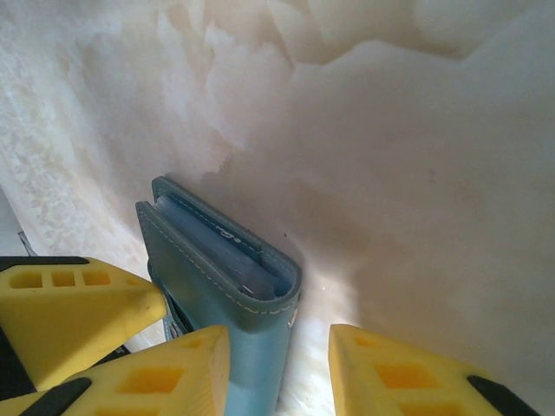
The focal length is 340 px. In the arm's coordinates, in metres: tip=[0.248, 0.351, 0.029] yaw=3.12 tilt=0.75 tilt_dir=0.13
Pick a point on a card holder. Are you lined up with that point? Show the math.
Card holder: at (205, 292)
Going straight down, the gripper lands at: (298, 322)
Error right in the image ≈ -0.029 m
Error up in the image ≈ 0.000 m
Image right, in the arm's axes = (cos(yaw), sin(yaw)) = (cos(3.12), sin(3.12)) = (-1.000, 0.022)
Image up, in the arm's axes = (-sin(yaw), cos(yaw)) = (-0.022, -1.000)
Move = error right × image right + error up × image up = -0.029 × (-1.000, 0.022) + 0.000 × (-0.022, -1.000) = (0.029, -0.001) m
Target = tip + move = (0.248, 0.351) + (0.029, -0.001) = (0.277, 0.350) m
Length of the move = √(0.029² + (-0.001)²) = 0.029 m
Lined up (within 0.02 m)? 0.029 ≥ 0.02, so no
